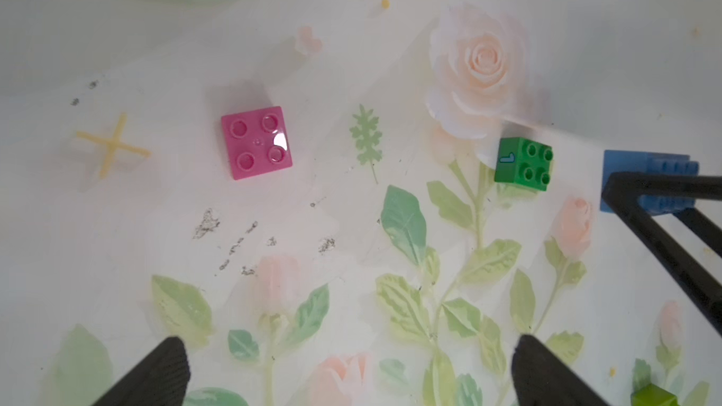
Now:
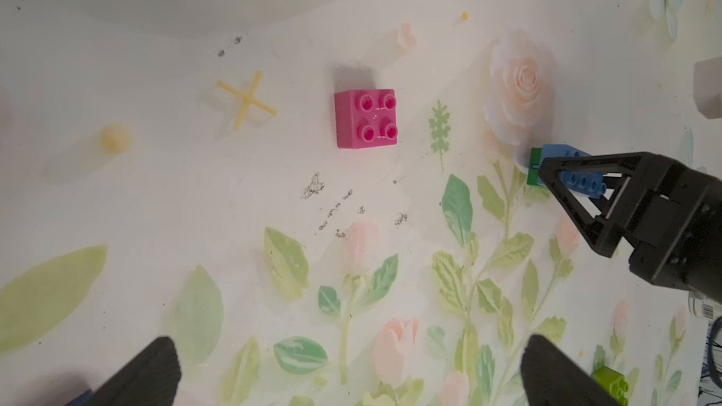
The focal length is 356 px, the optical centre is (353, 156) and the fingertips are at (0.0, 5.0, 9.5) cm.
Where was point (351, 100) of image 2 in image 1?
[225, 127]
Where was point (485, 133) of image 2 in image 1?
[432, 131]
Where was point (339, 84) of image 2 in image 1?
[226, 109]
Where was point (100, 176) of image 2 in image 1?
out of view
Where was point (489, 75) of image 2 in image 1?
[429, 64]
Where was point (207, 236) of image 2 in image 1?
[84, 294]
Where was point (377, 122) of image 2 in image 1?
[261, 147]
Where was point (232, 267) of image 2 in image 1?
[117, 322]
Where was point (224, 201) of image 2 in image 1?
[99, 254]
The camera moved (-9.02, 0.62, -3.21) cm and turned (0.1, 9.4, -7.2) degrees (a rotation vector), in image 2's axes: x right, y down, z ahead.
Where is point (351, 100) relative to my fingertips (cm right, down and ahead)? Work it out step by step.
In image 1: (225, 127)
Lens distortion: small
Without the rotation = (225, 127) rotated by (-0.1, -9.4, 7.2) degrees = (160, 105)
Parallax in x = 160 - 351 = -191 px
Pixels from centre = 160 - 353 = -193 px
Depth = (focal length × move right - pixels from centre × move ahead) / parallax = (356 × (-9.02) - (-193) × (-3.21)) / (-191) = (-3211.12 - 619.53) / (-191) = -3830.65 / (-191) = 20.1 cm
Right of the camera ≈ -0.1 cm
Down from the camera ≈ -3.0 cm
From the fingertips = (right, down, depth) - fingertips = (-0.1, -3.0, 20.1) - (0.0, 5.0, 9.5) = (-0.1, -8.0, 10.6) cm
Would closing now pinch that exact spot? no
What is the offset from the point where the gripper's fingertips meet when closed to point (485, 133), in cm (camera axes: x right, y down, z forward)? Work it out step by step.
In image 1: (432, 131)
Lens distortion: small
Without the rotation = (432, 131) rotated by (-0.1, -9.4, 7.2) degrees = (375, 138)
Parallax in x = 375 - 485 = -110 px
Pixels from centre = 375 - 353 = 22 px
Depth = (focal length × move right - pixels from centre × move ahead) / parallax = (356 × (-9.02) - 22 × (-3.21)) / (-110) = (-3211.12 - (-70.62)) / (-110) = -3140.5 / (-110) = 28.6 cm
Right of the camera = (x - centre x) × depth / focal length = (485 - 353) × 28.6 / 356 = 10.6 cm
Down from the camera = (y - centre y) × depth / focal length = (133 - 156) × 28.6 / 356 = -1.8 cm
From the fingertips = (right, down, depth) - fingertips = (10.6, -1.8, 28.6) - (0.0, 5.0, 9.5) = (10.6, -6.8, 19.1) cm
Would closing now pinch that exact spot? no
